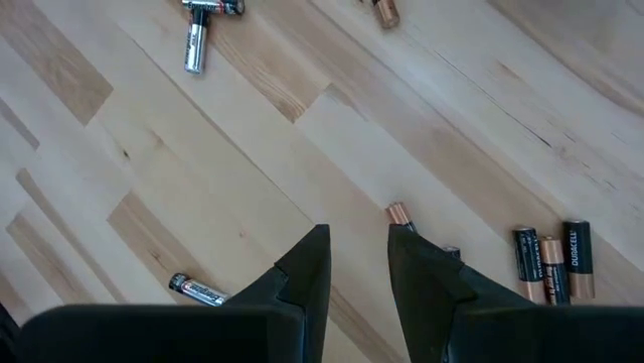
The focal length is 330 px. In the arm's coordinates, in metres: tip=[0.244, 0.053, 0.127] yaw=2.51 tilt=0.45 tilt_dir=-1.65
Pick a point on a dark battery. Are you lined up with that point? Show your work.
Dark battery: at (524, 233)
Where the gripper would land: (385, 214)
Offset right in the image ~ 0.090 m
Offset up in the image ~ -0.010 m
Image right, in the arm's axes = (cos(yaw), sin(yaw)) = (cos(2.51), sin(2.51)) = (-0.807, 0.590)
Image up, in the arm's axes = (-sin(yaw), cos(yaw)) = (-0.590, -0.807)
Move = offset right * image right + offset up * image up = 0.090 * (-0.807, 0.590) + (-0.010) * (-0.590, -0.807) = (-0.067, 0.061) m
Target = tip + move = (0.244, 0.053) + (-0.067, 0.061) = (0.177, 0.114) m
Length of the move = sqrt((-0.067)**2 + 0.061**2) = 0.091 m
Lined up (within 0.02 m)? 0.091 >= 0.02, so no
